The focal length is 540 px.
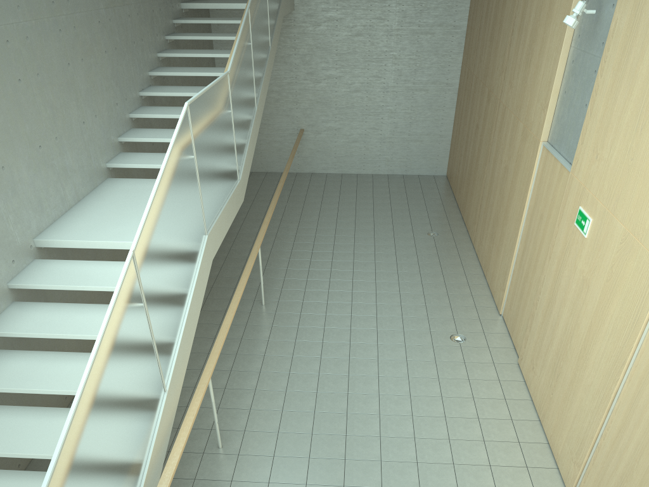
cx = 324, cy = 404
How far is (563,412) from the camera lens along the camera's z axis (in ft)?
15.4

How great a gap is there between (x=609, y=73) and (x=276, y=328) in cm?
405

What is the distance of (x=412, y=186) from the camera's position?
35.6ft

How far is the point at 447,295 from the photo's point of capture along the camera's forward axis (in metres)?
7.25

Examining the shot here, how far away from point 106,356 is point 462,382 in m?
3.92

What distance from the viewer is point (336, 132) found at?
1101 centimetres

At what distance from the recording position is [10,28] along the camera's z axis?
4.32m

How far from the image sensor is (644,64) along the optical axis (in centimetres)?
357

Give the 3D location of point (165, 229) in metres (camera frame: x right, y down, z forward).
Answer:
(-1.08, -1.19, 3.65)

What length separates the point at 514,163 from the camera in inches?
254

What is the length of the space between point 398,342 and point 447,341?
58cm

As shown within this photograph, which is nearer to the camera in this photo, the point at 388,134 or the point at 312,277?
the point at 312,277

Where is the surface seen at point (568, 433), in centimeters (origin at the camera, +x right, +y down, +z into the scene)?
(207, 24, 456)

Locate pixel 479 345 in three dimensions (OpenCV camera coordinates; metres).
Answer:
(1.82, -0.70, 6.31)

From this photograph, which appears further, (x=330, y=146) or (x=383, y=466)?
(x=330, y=146)

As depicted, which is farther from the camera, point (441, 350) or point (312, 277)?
point (312, 277)

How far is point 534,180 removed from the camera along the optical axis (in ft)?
19.0

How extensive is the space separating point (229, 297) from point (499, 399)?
12.4 feet

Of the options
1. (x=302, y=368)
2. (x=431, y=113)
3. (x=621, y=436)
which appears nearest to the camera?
(x=621, y=436)

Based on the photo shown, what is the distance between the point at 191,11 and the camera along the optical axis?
28.9 feet

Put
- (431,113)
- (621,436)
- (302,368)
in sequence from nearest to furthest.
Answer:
(621,436) → (302,368) → (431,113)

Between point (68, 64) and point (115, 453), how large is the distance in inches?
173

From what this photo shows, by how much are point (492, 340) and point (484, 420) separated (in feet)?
4.98
